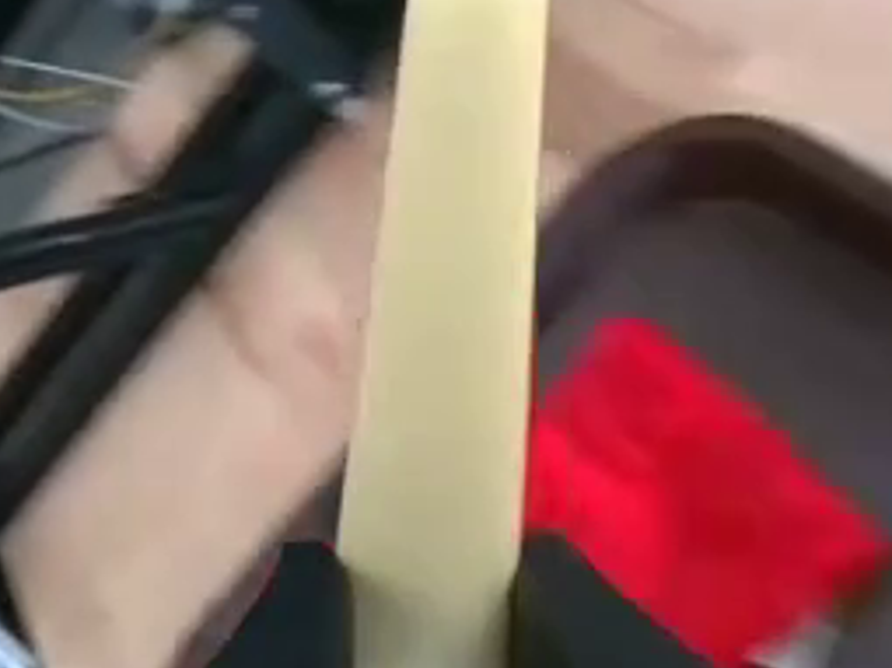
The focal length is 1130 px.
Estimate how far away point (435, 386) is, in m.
0.10
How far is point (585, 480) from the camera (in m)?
0.38
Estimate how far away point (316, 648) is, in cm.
7.8
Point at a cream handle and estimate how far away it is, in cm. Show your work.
Position in the image: (435, 389)
Opposite edges: (344, 482), (522, 495)
Span in pixels = sqrt((522 - 344)^2 + (495 - 482)^2) = 178 px
True span ≈ 1.6 cm
Distance = focal length * true span / span in pixels = 1130 * 1.6 / 178 = 10.2 cm
